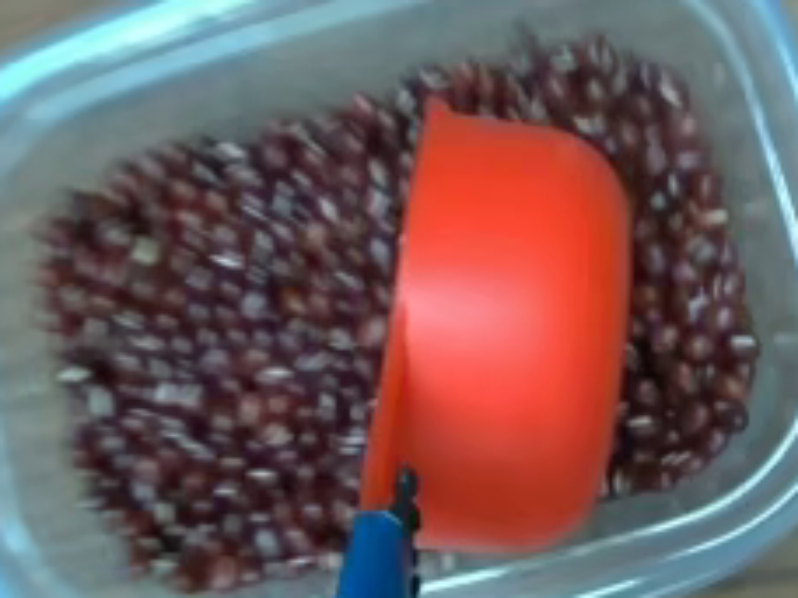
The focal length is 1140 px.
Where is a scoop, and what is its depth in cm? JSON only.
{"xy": [505, 326], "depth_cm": 13.7}
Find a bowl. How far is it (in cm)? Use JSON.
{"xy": [250, 47], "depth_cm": 20.3}
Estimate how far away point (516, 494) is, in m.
0.145
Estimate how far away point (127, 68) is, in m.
0.201
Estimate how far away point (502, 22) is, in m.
0.207
